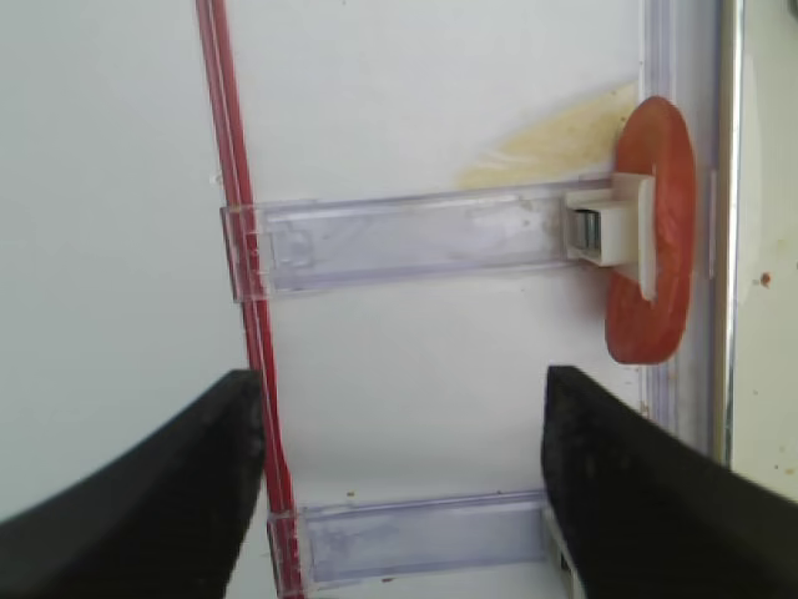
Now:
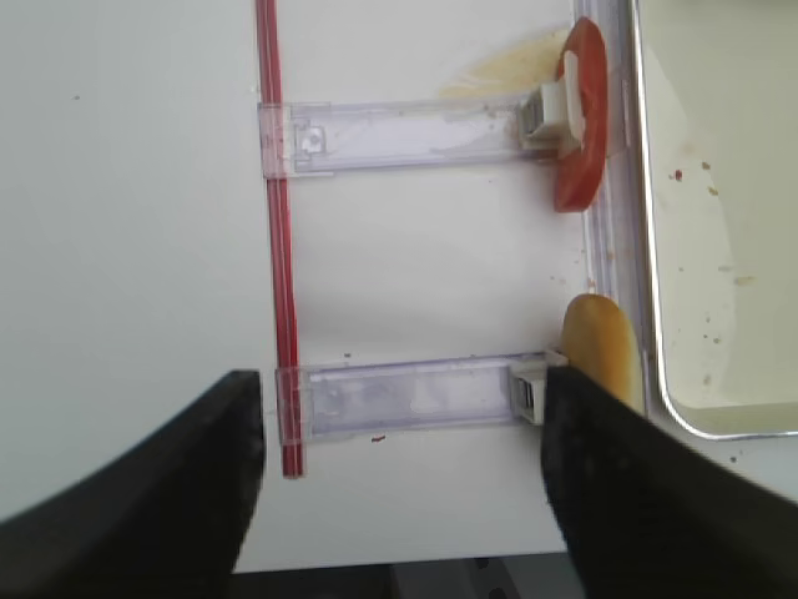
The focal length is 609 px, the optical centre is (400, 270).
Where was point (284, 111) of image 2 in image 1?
[257, 215]
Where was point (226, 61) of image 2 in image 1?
[172, 147]
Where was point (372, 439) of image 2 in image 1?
[381, 580]
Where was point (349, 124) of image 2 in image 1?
[341, 224]
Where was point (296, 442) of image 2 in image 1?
[296, 592]
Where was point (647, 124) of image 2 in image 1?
[732, 216]
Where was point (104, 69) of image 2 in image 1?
[11, 162]
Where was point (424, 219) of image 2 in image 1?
[440, 339]
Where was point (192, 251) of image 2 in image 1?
[154, 387]
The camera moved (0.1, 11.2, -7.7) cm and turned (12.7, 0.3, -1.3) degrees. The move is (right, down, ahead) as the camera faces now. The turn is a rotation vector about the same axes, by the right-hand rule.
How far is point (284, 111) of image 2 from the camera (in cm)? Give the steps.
In image 1: (257, 215)
Lens distortion: small
With the camera's turn undone = (257, 215) rotated by (-12.7, -0.3, 1.3) degrees = (253, 347)
Shift in y = 347 - 111 = 236 px
Pixels from centre = 347 - 270 = 77 px
Depth = (focal length * move down - pixels from centre * move ahead) / shift = (609 * 11.2 - 77 * (-7.7)) / 236 = (6820.8 - (-592.9)) / 236 = 7413.7 / 236 = 31.4 cm
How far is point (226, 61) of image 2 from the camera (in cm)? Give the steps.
In image 1: (172, 147)
Lens distortion: small
With the camera's turn undone = (172, 147) rotated by (-12.7, -0.3, 1.3) degrees = (174, 278)
Shift in y = 278 - 61 = 217 px
Pixels from centre = 278 - 270 = 8 px
Depth = (focal length * move down - pixels from centre * move ahead) / shift = (609 * 11.2 - 8 * (-7.7)) / 217 = (6820.8 - (-61.6)) / 217 = 6882.4 / 217 = 31.7 cm
